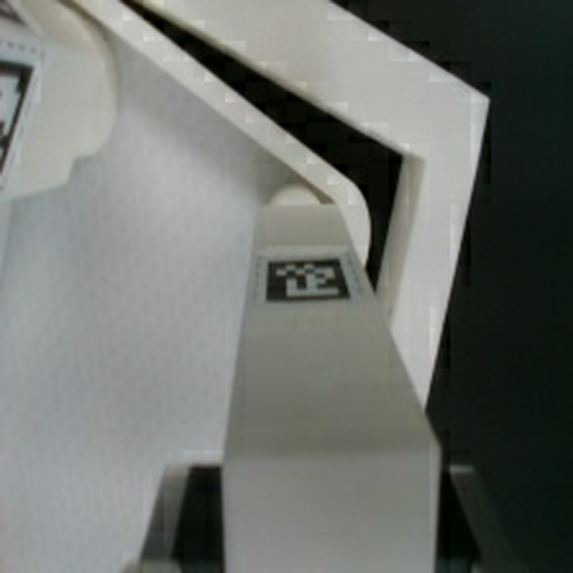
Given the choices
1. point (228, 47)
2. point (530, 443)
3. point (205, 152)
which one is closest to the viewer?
point (228, 47)

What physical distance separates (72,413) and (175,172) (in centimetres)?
8.3

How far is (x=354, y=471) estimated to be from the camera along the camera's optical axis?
62 mm

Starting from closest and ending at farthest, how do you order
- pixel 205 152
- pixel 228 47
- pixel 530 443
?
pixel 228 47 < pixel 205 152 < pixel 530 443

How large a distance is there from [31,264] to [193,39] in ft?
0.31

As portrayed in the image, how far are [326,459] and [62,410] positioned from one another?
176 mm

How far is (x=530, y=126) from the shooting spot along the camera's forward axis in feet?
0.61

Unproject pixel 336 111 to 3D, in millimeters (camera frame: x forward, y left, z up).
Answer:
(155, -18, 37)

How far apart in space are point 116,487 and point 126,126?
0.10 meters

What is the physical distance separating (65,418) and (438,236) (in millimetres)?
176

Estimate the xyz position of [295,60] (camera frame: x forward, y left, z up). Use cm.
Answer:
(15.2, -0.2, 4.7)

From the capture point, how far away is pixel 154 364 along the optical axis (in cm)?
19.3

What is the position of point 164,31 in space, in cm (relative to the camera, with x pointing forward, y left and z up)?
(17.6, 5.5, 6.1)

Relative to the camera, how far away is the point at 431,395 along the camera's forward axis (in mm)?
200

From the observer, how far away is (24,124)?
0.410ft

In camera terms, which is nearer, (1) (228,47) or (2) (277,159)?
(1) (228,47)

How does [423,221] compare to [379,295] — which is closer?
[423,221]

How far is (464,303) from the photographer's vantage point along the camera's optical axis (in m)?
0.20

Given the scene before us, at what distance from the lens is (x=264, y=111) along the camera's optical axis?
18.1cm

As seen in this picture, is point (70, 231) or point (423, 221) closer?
point (423, 221)

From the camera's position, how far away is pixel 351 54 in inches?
5.97

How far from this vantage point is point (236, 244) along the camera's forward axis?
187 mm

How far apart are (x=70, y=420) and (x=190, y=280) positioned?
0.07 meters
